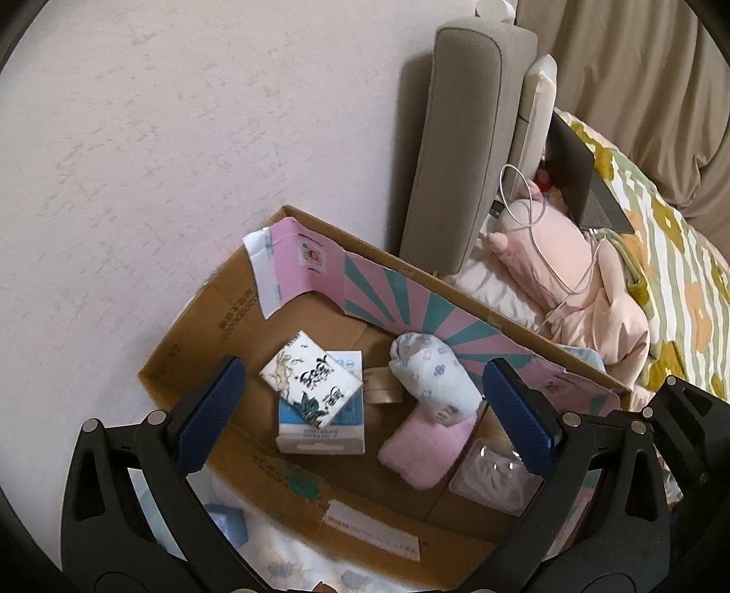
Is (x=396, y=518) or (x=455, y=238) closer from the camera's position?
(x=396, y=518)

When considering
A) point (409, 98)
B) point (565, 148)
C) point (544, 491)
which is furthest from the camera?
point (565, 148)

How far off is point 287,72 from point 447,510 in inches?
14.10

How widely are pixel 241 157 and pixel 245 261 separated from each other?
8.0 centimetres

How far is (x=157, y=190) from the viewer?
4.45 inches

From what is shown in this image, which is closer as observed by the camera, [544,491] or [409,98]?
[544,491]

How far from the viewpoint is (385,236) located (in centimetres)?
45.3

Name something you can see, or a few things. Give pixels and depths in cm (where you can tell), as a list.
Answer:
- small blue box (226, 524)
- clear plastic case (494, 477)
- rolled white patterned sock (434, 378): 18.2 cm
- pink folded cloth (424, 449): 18.3 cm
- grey headboard (465, 151): 28.1 cm
- cardboard box (191, 346)

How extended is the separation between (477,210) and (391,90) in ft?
0.642

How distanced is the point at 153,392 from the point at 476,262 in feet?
1.963

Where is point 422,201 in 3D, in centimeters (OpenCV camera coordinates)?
(8.1, -12.9, 38.0)

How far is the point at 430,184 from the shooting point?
347 millimetres

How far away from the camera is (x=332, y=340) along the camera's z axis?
0.254 metres

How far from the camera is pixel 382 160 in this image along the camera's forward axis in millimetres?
329

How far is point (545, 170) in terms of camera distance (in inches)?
24.68

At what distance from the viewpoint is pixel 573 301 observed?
1.469ft

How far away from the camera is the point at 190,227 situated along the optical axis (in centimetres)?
14.5

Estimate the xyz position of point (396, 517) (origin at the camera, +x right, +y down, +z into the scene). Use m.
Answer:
(0.024, 0.178, 0.167)
